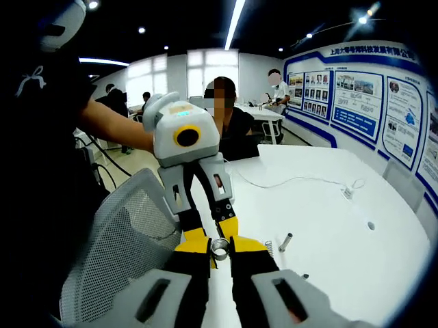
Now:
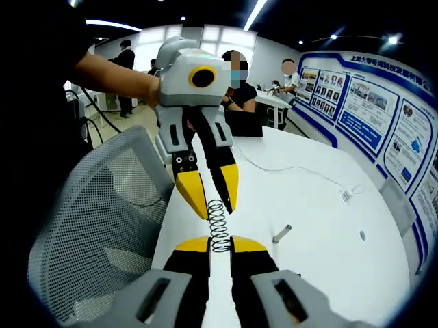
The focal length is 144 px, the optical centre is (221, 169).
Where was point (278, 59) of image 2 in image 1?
[263, 71]
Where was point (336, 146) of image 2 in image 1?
[335, 145]
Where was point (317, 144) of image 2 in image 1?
[315, 149]
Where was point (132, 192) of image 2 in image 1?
[148, 226]
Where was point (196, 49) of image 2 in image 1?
[176, 104]
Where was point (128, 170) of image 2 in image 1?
[142, 208]
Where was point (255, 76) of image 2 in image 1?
[245, 94]
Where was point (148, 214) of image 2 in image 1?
[166, 245]
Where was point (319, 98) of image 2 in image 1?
[309, 101]
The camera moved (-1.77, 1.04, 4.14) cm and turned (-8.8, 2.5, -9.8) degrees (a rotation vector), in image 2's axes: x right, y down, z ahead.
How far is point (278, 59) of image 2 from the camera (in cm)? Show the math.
Same point in image 1: (263, 71)
Lens distortion: too large to triangulate
Estimated depth: about 323.0 cm
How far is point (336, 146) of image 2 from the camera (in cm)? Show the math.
Same point in image 1: (335, 145)
Lens distortion: too large to triangulate
Estimated depth: about 210.2 cm
